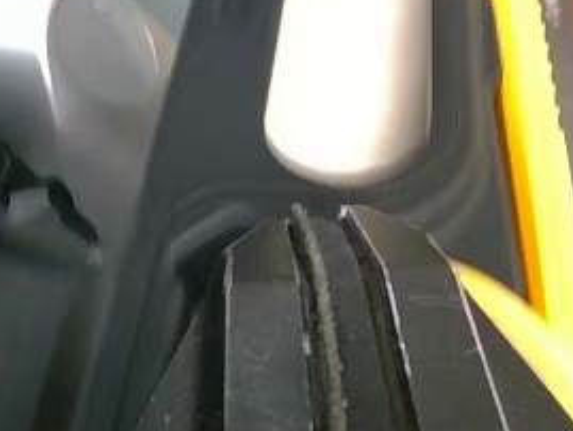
### Tell me how far it is between the spot at pixel column 446, row 395 and the spot at pixel column 354, row 361. Answer in metres. Number only.
0.008

### Tell me how far it is between the spot at pixel column 320, row 235 and the spot at pixel column 143, row 231. Answer in metres. Number only.
0.049

### Tell me how far it is between the spot at pixel column 218, row 82 and the spot at pixel column 354, row 404. Answer in metres. Number only.
0.086

